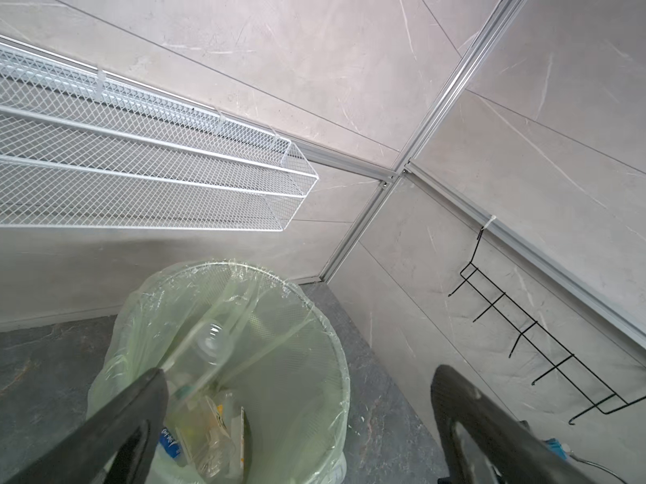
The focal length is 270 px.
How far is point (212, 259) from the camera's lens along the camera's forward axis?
0.377 m

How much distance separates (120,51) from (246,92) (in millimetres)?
182

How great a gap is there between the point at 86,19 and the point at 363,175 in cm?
62.2

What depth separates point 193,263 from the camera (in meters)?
0.354

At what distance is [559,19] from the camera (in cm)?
61.3

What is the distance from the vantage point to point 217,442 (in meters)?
0.433

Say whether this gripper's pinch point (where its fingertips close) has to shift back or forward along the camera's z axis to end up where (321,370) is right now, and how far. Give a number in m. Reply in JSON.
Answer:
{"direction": "forward", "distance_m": 0.283}

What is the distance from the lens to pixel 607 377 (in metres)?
0.589

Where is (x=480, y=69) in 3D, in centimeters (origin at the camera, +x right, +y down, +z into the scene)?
(39.5, -40.9, 71.1)

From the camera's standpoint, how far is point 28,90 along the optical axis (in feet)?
0.859

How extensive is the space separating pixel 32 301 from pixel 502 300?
3.157 ft

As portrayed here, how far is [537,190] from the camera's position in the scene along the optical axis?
25.48 inches

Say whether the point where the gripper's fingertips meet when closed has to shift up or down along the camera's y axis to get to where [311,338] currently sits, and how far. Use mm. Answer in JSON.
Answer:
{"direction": "down", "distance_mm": 85}

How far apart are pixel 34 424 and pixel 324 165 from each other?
0.660m

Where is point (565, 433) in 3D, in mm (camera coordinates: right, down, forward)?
(509, 379, 635)

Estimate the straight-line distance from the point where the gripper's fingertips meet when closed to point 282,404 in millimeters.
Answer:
380

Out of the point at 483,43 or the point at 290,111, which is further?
the point at 483,43

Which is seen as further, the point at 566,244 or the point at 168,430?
the point at 566,244

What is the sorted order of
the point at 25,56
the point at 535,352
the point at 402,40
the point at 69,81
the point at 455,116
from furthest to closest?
the point at 455,116 > the point at 535,352 > the point at 402,40 > the point at 69,81 > the point at 25,56

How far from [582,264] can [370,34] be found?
0.607m

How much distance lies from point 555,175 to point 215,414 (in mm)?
814

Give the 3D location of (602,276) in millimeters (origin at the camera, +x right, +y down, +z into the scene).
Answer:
(545, 63, 586)

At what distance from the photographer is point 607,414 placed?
1.949ft

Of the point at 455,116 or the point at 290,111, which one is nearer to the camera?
the point at 290,111

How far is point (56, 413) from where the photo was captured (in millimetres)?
378

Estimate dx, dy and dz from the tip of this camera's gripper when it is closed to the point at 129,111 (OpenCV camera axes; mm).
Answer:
(-250, -210, 239)

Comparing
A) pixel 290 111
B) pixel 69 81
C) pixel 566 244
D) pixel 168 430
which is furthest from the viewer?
pixel 566 244
